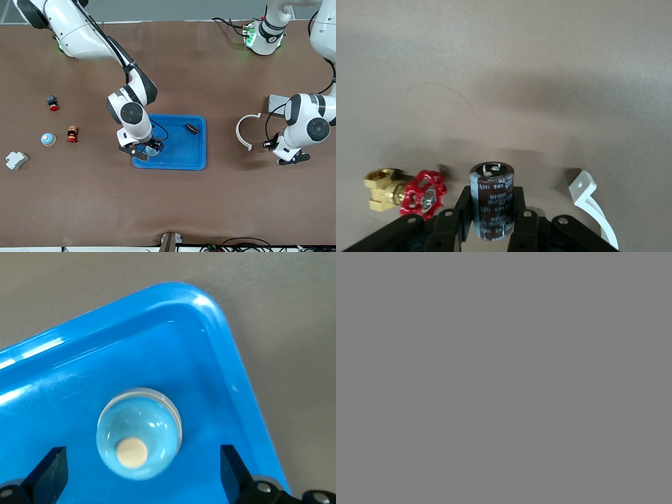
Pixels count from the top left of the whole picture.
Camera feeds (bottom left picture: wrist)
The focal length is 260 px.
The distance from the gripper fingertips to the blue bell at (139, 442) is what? That's about 0.006 meters.
